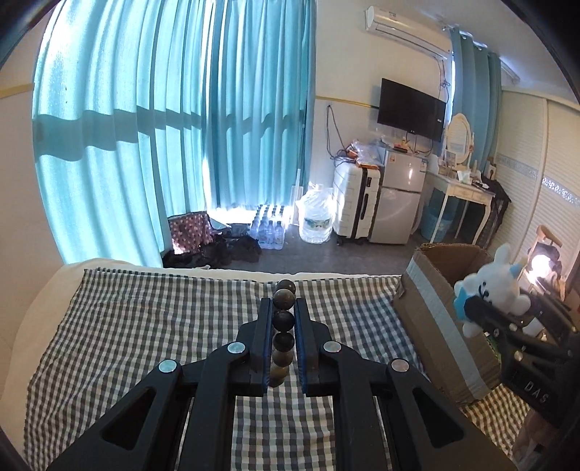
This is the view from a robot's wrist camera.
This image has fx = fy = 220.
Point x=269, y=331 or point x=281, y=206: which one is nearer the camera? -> point x=269, y=331
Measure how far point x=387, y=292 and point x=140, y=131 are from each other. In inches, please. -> around 49.1 inches
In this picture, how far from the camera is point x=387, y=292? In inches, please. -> around 17.8 inches
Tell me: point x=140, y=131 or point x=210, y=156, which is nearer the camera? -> point x=140, y=131
